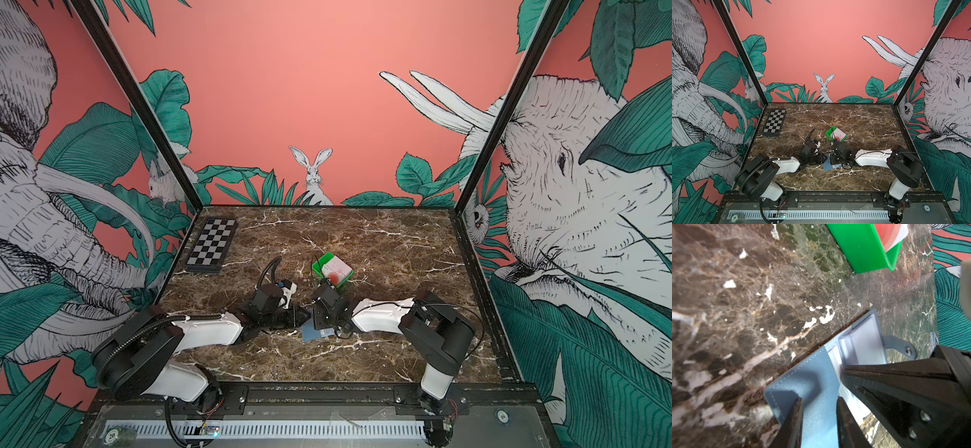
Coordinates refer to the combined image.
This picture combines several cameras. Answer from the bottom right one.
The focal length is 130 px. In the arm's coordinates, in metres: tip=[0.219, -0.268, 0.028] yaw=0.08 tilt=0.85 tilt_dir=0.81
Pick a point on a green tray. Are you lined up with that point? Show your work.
Green tray: pixel (862, 249)
Where the gripper would land, going straight down: (810, 399)
Error right in the picture ≈ 0.043 m
Error up in the picture ≈ 0.126 m
Picture right, in the arm's axes = (cos(yaw), sin(yaw)) = (cos(0.08), sin(0.08)) = (0.997, 0.080)
Picture up, in the arm's axes = (-sin(yaw), cos(yaw)) = (-0.080, 0.997)
Move = error right × picture right + error up × picture up = 0.043 × (0.997, 0.080) + 0.126 × (-0.080, 0.997) = (0.033, 0.129) m
New position = tip + move = (0.219, -0.268) + (0.033, 0.129) = (0.252, -0.139) m
Length of the move = √(0.033² + 0.129²) = 0.133 m
Lined up (within 0.02 m)? 0.133 ≥ 0.02, so no
